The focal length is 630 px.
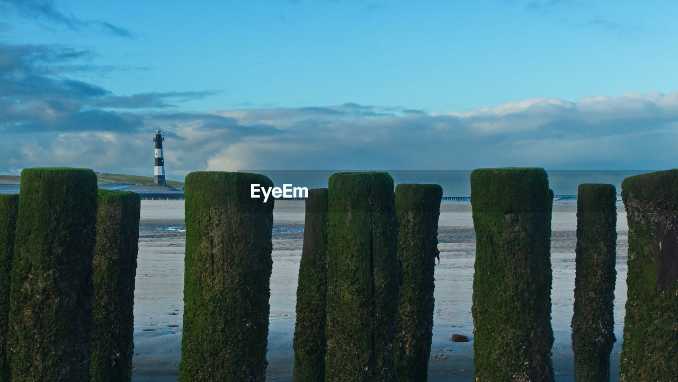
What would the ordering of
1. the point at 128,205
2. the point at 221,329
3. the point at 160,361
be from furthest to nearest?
the point at 160,361 > the point at 128,205 > the point at 221,329

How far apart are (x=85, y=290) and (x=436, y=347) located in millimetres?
7972

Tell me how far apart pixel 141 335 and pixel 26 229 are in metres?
7.31

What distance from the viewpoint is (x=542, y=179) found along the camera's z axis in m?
7.63

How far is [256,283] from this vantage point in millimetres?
7043

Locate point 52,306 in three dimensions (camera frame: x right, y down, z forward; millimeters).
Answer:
(-3240, 1307, 7172)

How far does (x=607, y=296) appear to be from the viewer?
32.3 feet

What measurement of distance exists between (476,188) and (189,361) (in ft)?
12.9

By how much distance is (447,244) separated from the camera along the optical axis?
110 ft

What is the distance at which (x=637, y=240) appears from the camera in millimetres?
7355

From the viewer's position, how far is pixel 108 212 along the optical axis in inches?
342

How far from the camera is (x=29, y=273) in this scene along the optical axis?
7.20 m

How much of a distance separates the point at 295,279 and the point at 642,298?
1614 cm

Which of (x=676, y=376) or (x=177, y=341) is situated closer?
(x=676, y=376)

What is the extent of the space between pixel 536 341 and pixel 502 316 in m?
0.52

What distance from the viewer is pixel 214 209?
6.99 metres

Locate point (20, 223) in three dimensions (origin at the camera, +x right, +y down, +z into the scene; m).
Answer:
(-3.64, 0.37, 7.23)

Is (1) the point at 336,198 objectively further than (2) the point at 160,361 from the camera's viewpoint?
No

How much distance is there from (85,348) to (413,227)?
510 cm

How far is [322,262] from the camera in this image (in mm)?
9805

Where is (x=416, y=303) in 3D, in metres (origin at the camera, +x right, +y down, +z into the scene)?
(1.22, 1.78, 9.99)

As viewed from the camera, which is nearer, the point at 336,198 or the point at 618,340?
the point at 336,198

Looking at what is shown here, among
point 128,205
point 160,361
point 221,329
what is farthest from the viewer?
point 160,361
